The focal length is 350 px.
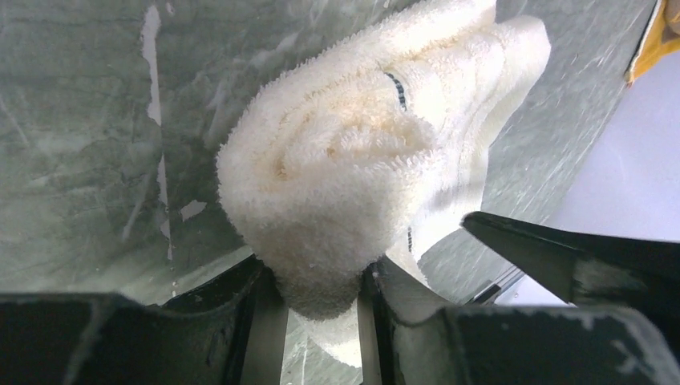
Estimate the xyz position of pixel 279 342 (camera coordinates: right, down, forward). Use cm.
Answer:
(-2.1, 5.3, 12.4)

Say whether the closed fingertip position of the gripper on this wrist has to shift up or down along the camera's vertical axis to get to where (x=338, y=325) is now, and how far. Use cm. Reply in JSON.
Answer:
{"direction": "down", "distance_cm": 3.6}

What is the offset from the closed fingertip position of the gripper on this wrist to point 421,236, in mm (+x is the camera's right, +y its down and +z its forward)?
(56, 8, 60)

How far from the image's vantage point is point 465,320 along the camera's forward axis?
0.121ft

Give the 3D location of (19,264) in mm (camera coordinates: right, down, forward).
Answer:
(-88, 19, 95)

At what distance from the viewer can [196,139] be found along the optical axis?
11.0 cm

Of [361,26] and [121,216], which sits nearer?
[121,216]

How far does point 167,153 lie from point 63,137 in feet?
0.08

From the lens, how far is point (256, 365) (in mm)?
89

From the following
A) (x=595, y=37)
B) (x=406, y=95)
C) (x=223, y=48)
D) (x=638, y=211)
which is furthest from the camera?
(x=638, y=211)

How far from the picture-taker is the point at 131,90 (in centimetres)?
9.1

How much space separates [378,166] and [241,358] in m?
0.06

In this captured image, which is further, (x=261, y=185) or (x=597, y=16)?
(x=597, y=16)

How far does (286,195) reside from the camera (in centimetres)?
10.0

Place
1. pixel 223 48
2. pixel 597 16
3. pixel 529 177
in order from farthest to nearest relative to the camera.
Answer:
pixel 529 177
pixel 597 16
pixel 223 48

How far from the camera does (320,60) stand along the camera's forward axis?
0.394 ft

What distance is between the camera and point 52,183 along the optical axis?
0.296ft

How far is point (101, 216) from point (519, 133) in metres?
0.29

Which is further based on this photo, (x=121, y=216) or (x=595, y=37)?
(x=595, y=37)

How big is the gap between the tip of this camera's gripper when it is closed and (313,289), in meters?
0.04

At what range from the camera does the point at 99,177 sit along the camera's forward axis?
0.10 meters

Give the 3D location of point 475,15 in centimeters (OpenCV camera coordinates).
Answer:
(5.4, -7.0, 13.4)

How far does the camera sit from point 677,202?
1.639 feet

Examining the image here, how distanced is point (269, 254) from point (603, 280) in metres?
0.13

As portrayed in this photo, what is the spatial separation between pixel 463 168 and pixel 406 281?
0.13 m

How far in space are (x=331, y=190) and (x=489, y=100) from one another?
104 mm

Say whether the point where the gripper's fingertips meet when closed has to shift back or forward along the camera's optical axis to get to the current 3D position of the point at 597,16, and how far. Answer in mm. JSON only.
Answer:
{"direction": "forward", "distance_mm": 124}
